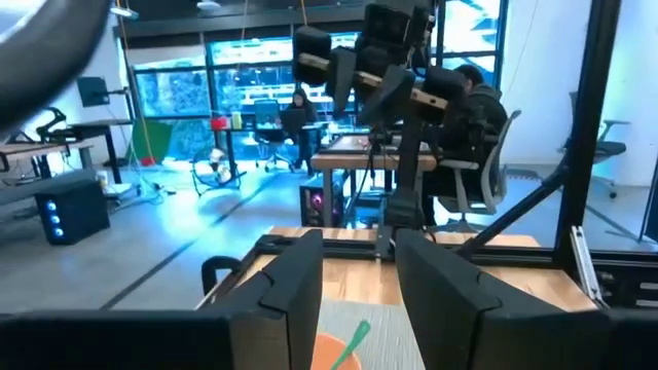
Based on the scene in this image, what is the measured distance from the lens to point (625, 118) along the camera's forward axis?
348.9 centimetres

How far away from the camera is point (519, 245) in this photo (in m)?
0.84

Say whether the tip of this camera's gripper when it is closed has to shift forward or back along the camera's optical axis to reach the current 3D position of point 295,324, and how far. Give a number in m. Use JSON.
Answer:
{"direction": "back", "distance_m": 0.045}

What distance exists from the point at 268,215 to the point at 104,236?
4.974 feet

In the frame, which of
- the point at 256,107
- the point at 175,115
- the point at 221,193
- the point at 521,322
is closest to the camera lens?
the point at 521,322

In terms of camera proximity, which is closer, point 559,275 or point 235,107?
point 559,275

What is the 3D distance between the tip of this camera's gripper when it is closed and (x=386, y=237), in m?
0.74

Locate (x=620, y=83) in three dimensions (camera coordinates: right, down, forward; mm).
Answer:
(3034, -1099, 3452)

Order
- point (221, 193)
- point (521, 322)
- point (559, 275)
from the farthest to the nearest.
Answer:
point (221, 193) → point (559, 275) → point (521, 322)

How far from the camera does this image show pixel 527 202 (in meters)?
0.73

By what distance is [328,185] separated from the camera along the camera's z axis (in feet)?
7.33

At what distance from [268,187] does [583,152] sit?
3.97 m

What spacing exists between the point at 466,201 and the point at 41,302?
8.998ft

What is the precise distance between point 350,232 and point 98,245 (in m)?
2.87

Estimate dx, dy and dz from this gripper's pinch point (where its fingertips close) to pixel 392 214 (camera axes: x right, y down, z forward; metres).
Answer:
(0.131, 0.041, 0.662)

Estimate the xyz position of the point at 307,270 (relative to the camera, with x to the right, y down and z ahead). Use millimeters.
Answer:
(-5, 19, 76)

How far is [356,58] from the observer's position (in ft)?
1.32

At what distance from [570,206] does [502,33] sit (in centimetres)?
422.2

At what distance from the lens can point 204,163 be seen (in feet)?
15.14

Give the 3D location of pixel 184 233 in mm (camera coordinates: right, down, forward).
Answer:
(-1351, 418, 3058)

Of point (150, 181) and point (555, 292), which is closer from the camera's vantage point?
point (555, 292)

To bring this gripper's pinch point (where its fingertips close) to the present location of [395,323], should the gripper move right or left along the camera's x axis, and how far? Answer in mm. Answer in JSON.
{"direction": "right", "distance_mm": 105}

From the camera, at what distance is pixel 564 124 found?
3.98 m

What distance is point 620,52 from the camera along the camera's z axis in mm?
3404

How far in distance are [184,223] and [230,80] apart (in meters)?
2.46

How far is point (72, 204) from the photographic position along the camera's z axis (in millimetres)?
2874

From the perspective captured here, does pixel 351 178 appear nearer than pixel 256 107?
Yes
